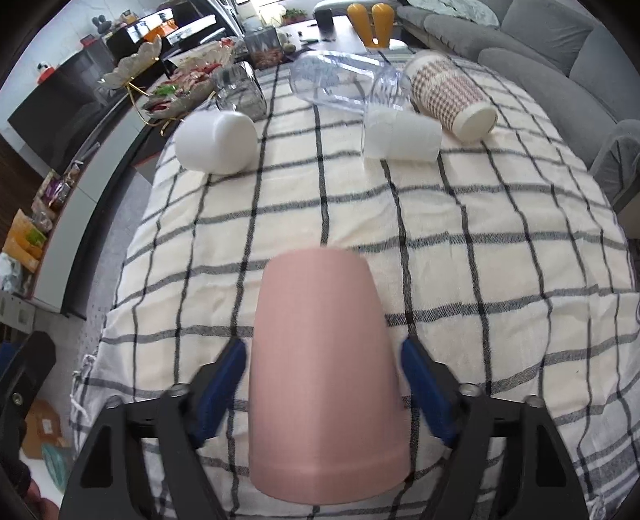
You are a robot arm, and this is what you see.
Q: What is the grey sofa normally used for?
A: It is normally used for sitting or lounging on.
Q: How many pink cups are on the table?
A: There is one pink cup on the table.
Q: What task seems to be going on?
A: The gripper seems to be about to pick up the pink cup lying on the table.
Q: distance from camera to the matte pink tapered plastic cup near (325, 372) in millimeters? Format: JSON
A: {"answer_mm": 84}
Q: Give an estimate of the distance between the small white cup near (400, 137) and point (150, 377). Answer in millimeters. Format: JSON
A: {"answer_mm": 289}
